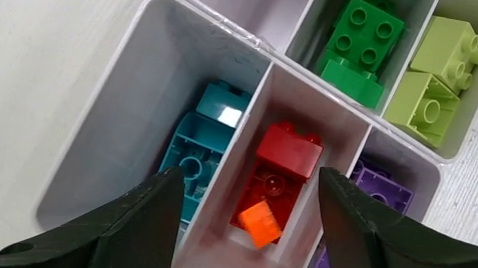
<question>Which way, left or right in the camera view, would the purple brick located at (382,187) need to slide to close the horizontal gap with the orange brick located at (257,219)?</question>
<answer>left</answer>
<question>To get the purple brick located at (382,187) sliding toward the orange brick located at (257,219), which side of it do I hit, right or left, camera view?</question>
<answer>right</answer>
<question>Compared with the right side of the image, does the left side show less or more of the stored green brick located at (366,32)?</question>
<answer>less</answer>
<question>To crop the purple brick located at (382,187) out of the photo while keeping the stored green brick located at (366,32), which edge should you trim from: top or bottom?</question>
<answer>bottom</answer>
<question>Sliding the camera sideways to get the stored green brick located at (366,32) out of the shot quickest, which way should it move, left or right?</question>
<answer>left</answer>
